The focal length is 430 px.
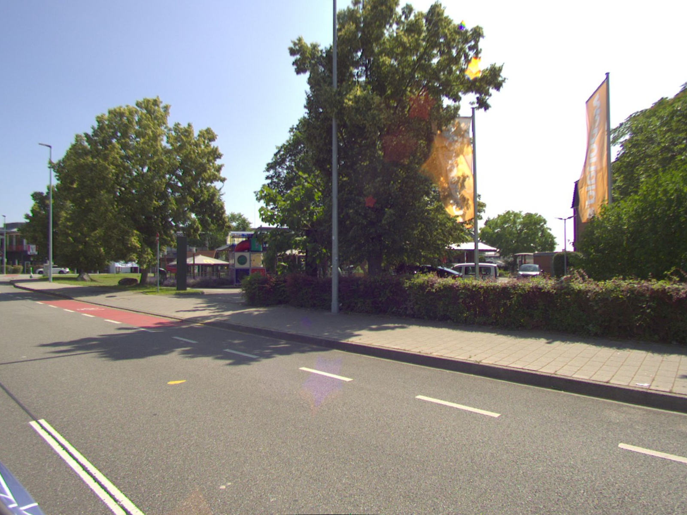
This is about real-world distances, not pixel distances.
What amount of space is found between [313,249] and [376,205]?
139 inches

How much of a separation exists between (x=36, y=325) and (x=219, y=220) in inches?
573

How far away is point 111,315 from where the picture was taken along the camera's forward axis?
13188 millimetres

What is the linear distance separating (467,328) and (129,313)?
1071 centimetres

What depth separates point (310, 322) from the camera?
10.4 meters

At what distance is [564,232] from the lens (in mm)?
34697

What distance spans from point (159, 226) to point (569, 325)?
868 inches

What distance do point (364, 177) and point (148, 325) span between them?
7016 millimetres

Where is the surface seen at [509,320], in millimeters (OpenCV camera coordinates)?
(3385, 1249, 8863)

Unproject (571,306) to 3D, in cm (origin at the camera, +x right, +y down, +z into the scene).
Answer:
(427, 88, 813)

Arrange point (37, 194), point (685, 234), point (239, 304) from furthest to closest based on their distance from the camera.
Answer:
point (37, 194), point (239, 304), point (685, 234)

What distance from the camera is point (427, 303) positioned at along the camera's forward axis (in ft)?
33.0

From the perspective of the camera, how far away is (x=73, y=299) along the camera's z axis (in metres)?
19.1

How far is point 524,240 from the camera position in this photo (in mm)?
75994

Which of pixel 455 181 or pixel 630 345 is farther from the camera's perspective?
pixel 455 181

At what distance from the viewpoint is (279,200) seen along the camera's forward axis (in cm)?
1604

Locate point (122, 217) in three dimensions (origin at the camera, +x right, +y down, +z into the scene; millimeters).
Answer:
(-11107, -1935, 21263)

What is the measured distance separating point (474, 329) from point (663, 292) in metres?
3.20

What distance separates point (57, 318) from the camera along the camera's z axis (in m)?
12.3

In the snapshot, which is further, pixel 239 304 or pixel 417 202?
pixel 239 304

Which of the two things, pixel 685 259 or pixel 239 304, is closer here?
pixel 685 259

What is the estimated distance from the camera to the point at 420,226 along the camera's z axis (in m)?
14.0

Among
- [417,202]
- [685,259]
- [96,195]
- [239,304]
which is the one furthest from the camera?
[96,195]
